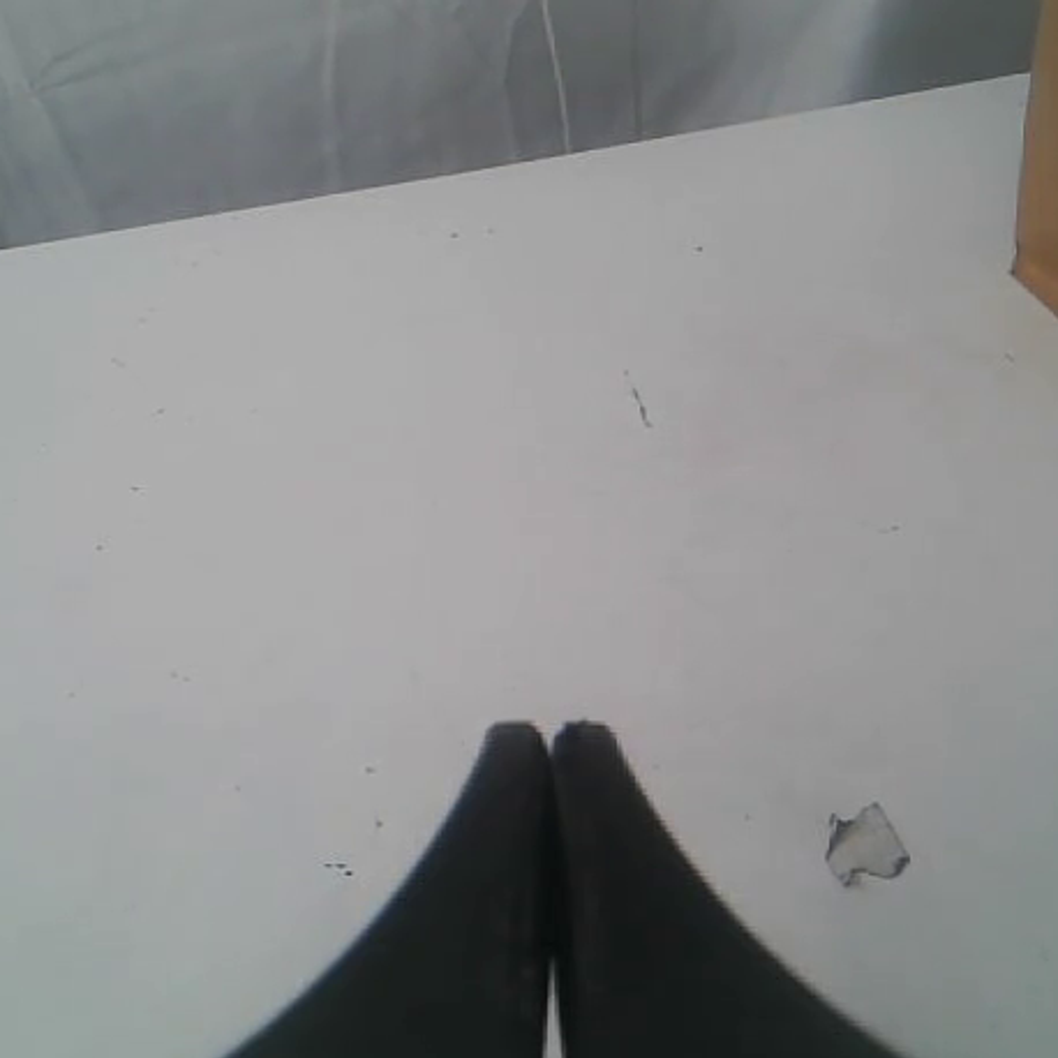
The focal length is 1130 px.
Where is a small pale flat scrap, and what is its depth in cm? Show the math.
Position in the image: (865, 848)
Endpoints: (826, 857), (897, 836)
Size in the image = √((897 − 826)² + (857 − 836)²) = 74 px
Physical size ≈ 1.9 cm
Distance from the camera = focal length × physical size / size in the image = 1130 × 1.9 / 74 = 29.0 cm
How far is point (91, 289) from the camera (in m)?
0.59
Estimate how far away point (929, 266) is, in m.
0.52
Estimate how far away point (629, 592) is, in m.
0.38
